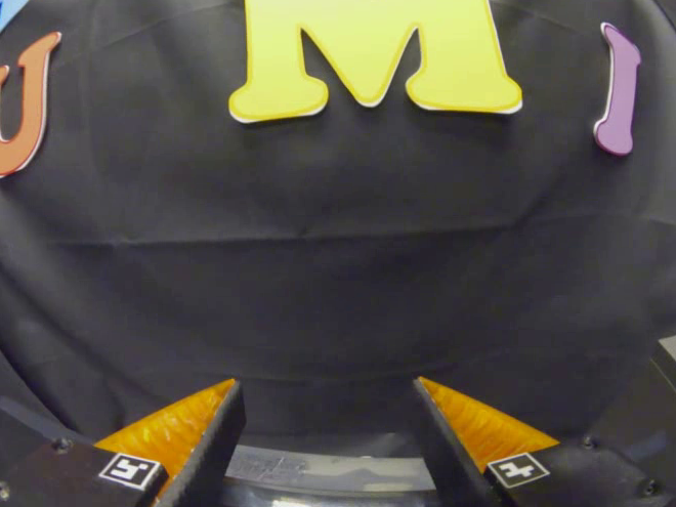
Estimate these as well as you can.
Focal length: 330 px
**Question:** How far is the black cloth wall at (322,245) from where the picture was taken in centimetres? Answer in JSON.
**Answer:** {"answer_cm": 44.5}

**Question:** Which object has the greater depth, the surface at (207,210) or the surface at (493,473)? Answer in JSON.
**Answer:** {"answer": "surface at (207,210)"}

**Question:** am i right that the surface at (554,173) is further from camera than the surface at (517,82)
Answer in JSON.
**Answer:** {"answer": true}

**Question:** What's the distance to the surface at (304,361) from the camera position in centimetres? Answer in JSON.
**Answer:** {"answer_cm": 51.9}

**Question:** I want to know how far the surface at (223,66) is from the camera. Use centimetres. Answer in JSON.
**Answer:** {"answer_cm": 32.9}

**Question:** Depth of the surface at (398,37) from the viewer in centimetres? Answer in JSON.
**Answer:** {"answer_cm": 31.1}

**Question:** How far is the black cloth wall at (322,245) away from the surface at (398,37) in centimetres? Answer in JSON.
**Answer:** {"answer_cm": 33.3}

